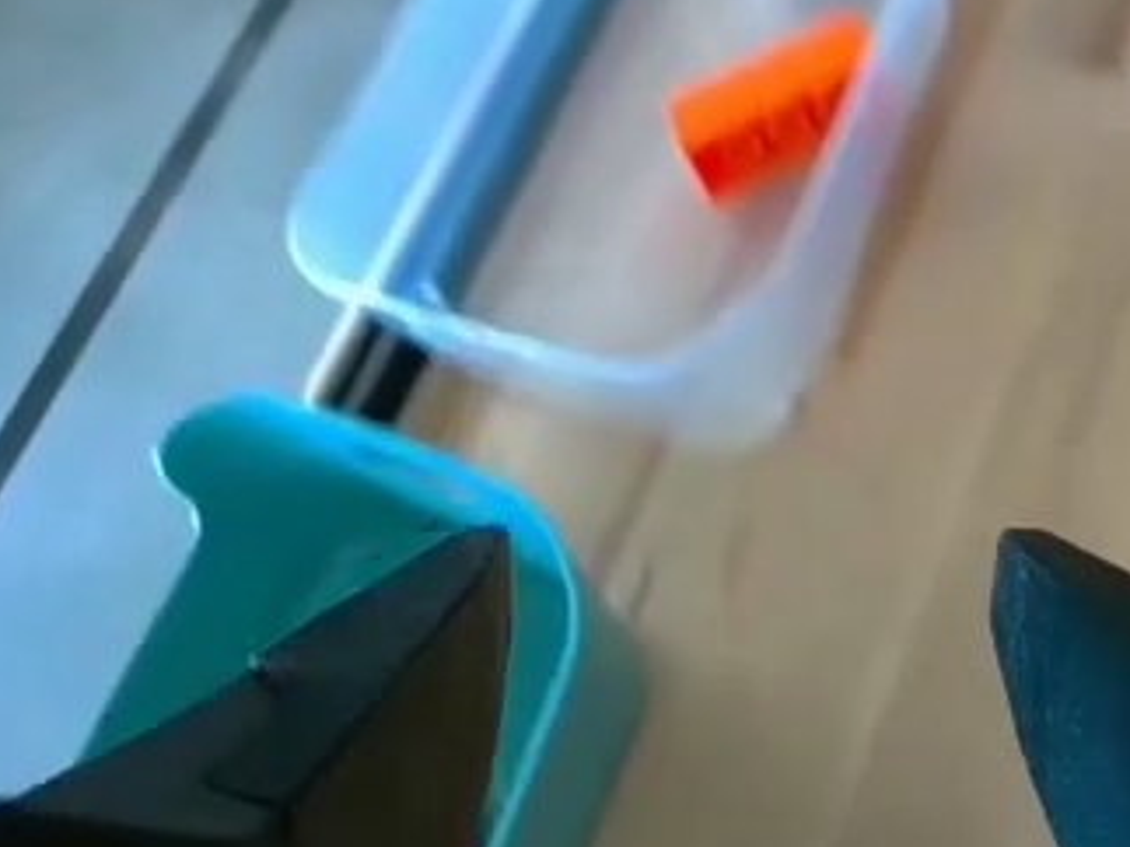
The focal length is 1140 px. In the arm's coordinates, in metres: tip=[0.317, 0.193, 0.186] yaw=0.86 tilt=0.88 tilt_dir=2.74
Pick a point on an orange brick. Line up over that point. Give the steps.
Orange brick: pixel (767, 110)
Going straight down, the gripper lands at: (1001, 817)
Offset right in the image ≈ -0.036 m
Offset up in the image ≈ 0.196 m
Image right, in the arm's axes = (cos(yaw), sin(yaw)) = (cos(0.86), sin(0.86)) = (0.652, 0.758)
Image up, in the arm's axes = (-sin(yaw), cos(yaw)) = (-0.758, 0.652)
Move = offset right × image right + offset up × image up = -0.036 × (0.652, 0.758) + 0.196 × (-0.758, 0.652) = (-0.172, 0.101) m
Goal = tip + move = (0.317, 0.193) + (-0.172, 0.101) = (0.145, 0.294) m
Length of the move = √((-0.172)² + 0.101²) = 0.199 m
Lined up before the move (within 0.02 m)? 0.199 ≥ 0.02, so no
